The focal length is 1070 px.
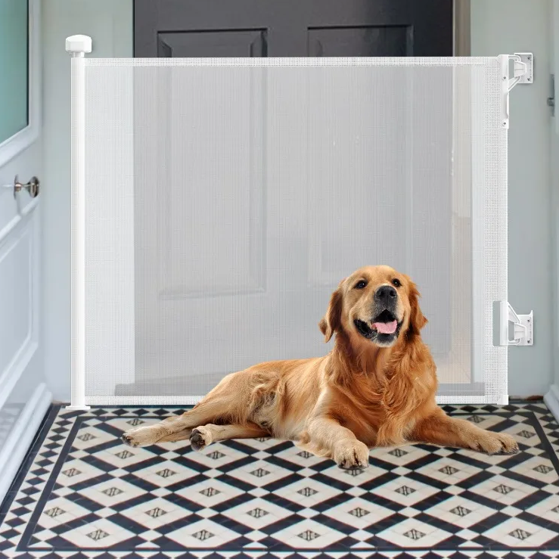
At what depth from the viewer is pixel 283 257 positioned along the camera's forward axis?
2.66 m

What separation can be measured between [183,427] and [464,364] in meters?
0.76

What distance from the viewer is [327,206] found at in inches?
104

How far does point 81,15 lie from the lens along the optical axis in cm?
309

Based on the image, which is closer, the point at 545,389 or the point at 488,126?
the point at 488,126

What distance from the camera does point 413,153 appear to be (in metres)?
2.62

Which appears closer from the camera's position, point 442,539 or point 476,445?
point 442,539

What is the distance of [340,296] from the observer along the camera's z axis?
2.66 metres

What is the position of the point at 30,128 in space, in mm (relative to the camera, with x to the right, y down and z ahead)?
(-699, -423, 3001)

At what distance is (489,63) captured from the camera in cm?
265

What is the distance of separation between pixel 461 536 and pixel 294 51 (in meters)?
1.48

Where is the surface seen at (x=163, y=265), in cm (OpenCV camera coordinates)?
(-29, -4, 266)

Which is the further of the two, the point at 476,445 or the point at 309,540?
the point at 476,445

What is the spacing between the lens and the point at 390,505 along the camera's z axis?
2.46 metres

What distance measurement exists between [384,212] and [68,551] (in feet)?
3.57

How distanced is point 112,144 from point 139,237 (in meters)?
0.24

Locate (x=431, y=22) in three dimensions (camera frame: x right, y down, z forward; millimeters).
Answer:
(437, -738, 3072)

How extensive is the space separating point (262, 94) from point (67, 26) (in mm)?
781

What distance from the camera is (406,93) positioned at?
262cm

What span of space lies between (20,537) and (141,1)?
1557mm

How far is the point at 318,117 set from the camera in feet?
8.60
